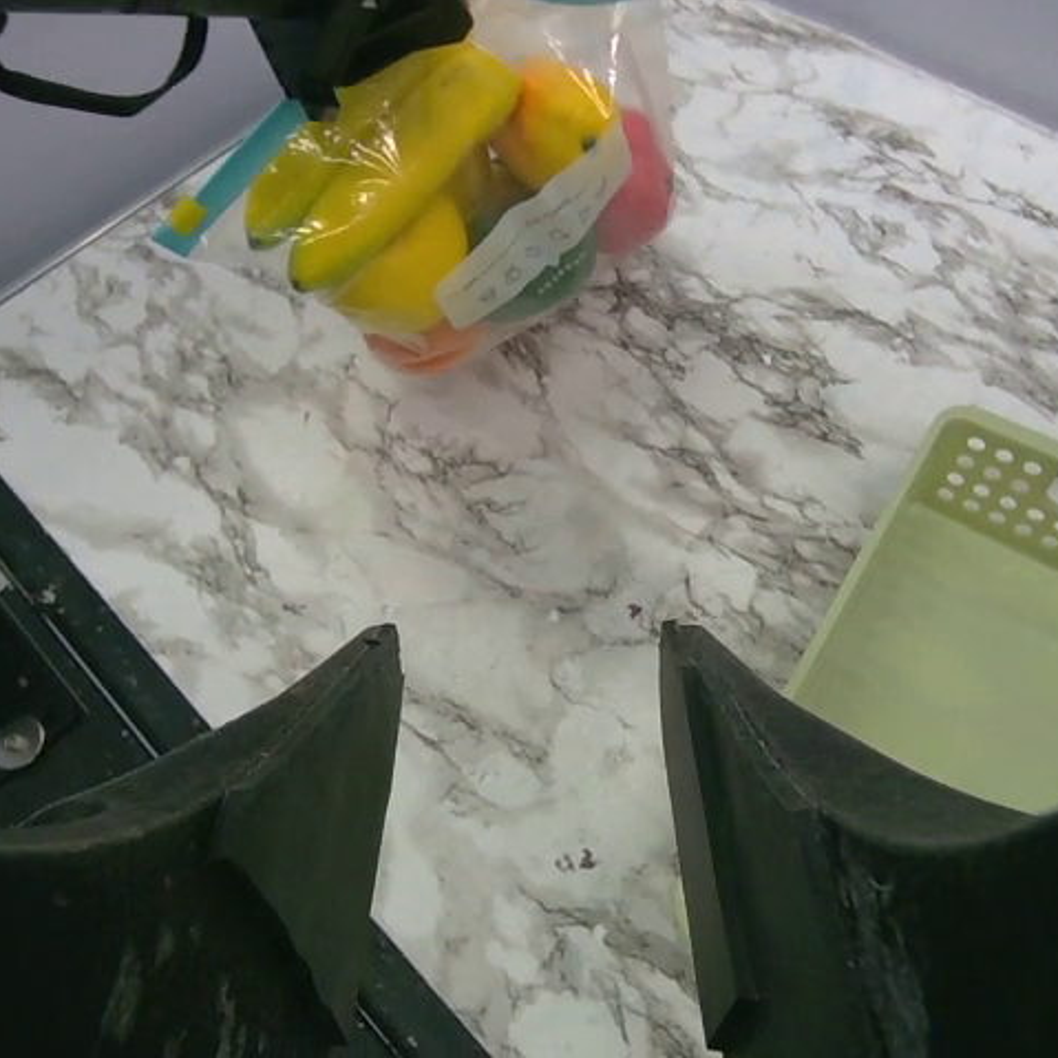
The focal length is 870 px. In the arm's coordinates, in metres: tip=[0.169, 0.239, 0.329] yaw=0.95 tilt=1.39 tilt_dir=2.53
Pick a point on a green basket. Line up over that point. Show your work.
Green basket: at (1025, 650)
Where the gripper would land: (605, 893)
Gap right in the picture ≈ 0.230 m
Gap up in the picture ≈ 0.114 m
Picture right, in the arm's axes = (cos(yaw), sin(yaw)) = (cos(0.95), sin(0.95)) = (0.582, 0.813)
Picture up, in the arm's axes = (-sin(yaw), cos(yaw)) = (-0.813, 0.582)
Move = gap right × picture right + gap up × picture up = 0.230 × (0.582, 0.813) + 0.114 × (-0.813, 0.582) = (0.041, 0.253) m
New position = tip + move = (0.169, 0.239) + (0.041, 0.253) = (0.210, 0.492) m
Distance to move = √(0.041² + 0.253²) = 0.256 m
Lined up already (within 0.02 m)? 0.256 ≥ 0.02, so no
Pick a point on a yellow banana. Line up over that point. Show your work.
Yellow banana: at (456, 109)
Where the gripper would land: (605, 893)
Gap right in the picture ≈ -0.046 m
Gap up in the picture ≈ 0.289 m
Picture right, in the arm's axes = (cos(yaw), sin(yaw)) = (cos(0.95), sin(0.95)) = (0.582, 0.813)
Picture up, in the arm's axes = (-sin(yaw), cos(yaw)) = (-0.813, 0.582)
Move = gap right × picture right + gap up × picture up = -0.046 × (0.582, 0.813) + 0.289 × (-0.813, 0.582) = (-0.262, 0.131) m
New position = tip + move = (0.169, 0.239) + (-0.262, 0.131) = (-0.093, 0.370) m
Distance to move = √((-0.262)² + 0.131²) = 0.293 m
Lined up already (within 0.02 m)? 0.293 ≥ 0.02, so no
